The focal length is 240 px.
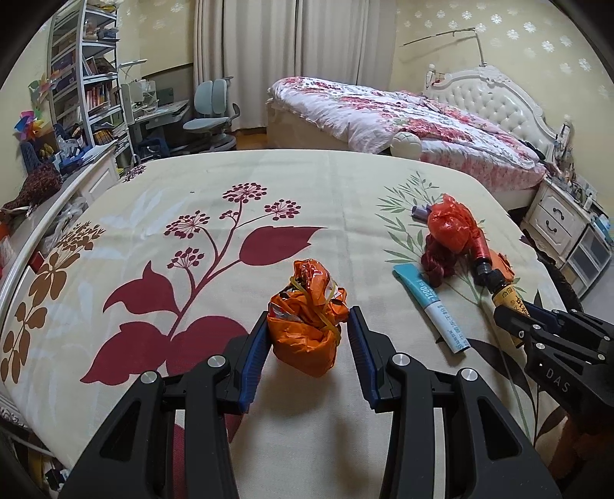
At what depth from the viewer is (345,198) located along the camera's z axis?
28.5 cm

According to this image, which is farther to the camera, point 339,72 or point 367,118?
point 339,72

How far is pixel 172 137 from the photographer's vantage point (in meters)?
2.11

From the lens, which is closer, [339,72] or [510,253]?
[510,253]

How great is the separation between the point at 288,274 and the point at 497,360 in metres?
0.20

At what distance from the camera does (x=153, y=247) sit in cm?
21.2

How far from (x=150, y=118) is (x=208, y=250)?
200.4 cm

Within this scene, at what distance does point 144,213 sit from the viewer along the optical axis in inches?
10.11

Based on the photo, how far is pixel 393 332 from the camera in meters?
0.16

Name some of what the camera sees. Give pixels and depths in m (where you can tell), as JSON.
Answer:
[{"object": "crumpled orange wrapper ball", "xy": [303, 319], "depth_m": 0.107}, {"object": "floral bedsheet", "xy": [230, 184], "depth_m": 0.307}, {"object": "white rail", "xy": [46, 215]}]

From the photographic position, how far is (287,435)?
107 mm

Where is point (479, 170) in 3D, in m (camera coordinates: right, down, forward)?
(0.737, -0.378, 0.771)

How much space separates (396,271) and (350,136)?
0.63m

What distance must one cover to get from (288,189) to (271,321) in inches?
8.93

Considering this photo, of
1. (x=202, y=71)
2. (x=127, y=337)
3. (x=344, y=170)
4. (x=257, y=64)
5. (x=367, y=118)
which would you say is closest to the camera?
(x=127, y=337)

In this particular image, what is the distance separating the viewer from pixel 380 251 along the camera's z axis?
217mm

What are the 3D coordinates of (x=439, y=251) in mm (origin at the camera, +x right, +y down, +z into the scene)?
(118, -6, 189)

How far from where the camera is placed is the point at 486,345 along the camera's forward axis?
0.14 m
